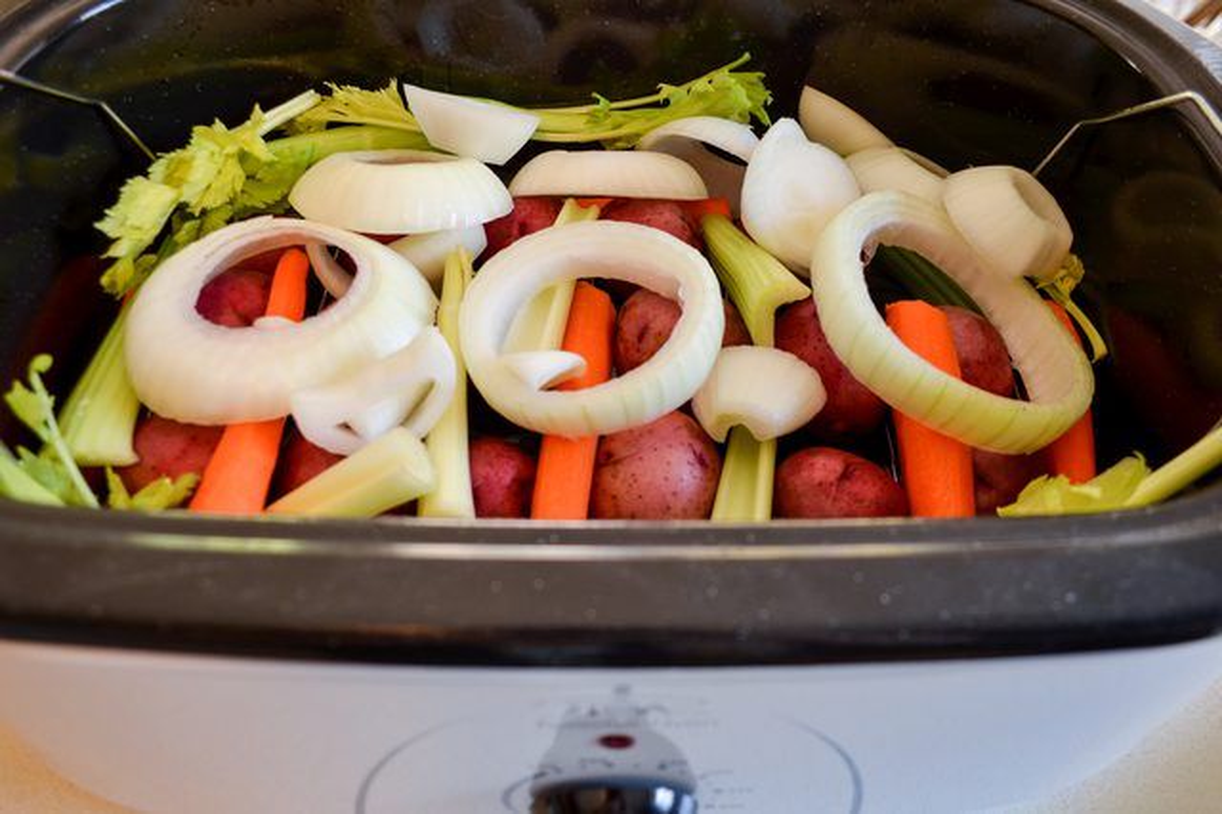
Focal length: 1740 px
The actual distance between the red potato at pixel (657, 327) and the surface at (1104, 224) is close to 6 inches.
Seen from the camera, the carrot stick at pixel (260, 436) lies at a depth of 20 inches.
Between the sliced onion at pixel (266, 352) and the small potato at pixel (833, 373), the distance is 7 inches.
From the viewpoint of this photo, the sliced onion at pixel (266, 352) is 20 inches away.
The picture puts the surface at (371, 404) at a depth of 20 inches.
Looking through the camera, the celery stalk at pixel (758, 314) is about 22 inches away.
